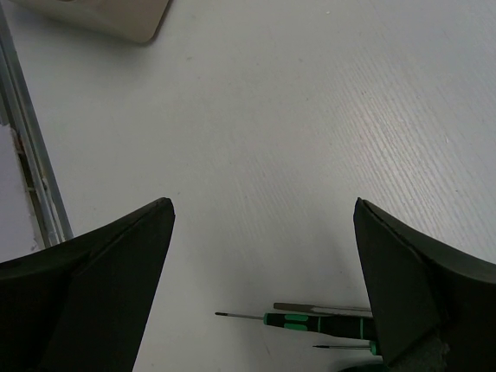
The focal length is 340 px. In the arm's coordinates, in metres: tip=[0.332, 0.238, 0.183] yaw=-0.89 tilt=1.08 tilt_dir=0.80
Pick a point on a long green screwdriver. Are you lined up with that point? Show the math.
Long green screwdriver: pixel (339, 326)
Where the gripper would land if it went straight down: (310, 220)
Error right in the image ≈ 0.025 m
Error up in the image ≈ -0.088 m
Image right, in the arm's axes = (cos(yaw), sin(yaw)) = (cos(-0.89), sin(-0.89)) = (0.629, -0.777)
Image up, in the arm's axes = (-sin(yaw), cos(yaw)) = (0.777, 0.629)
Move = error right × image right + error up × image up = 0.025 × (0.629, -0.777) + (-0.088) × (0.777, 0.629) = (-0.053, -0.075) m
Target = tip + move = (0.332, 0.238) + (-0.053, -0.075) = (0.279, 0.163) m
Length of the move = √((-0.053)² + (-0.075)²) = 0.092 m
Lined up (within 0.02 m)? 0.092 ≥ 0.02, so no
